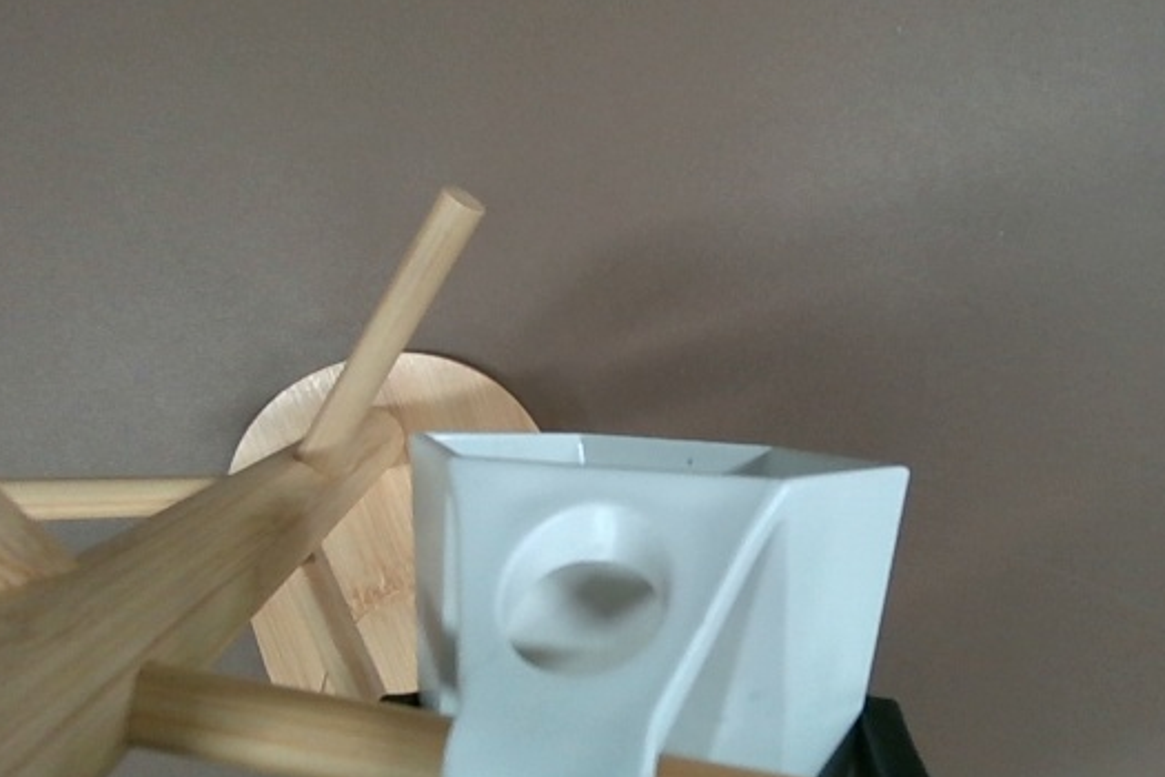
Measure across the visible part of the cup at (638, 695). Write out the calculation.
Physical size ≈ 6.9 cm
Edges: (422, 695), (864, 695)
Size in the image = 864 − 422 = 442 px
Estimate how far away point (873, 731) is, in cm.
14.0
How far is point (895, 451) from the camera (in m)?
0.39
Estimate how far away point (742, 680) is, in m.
0.12
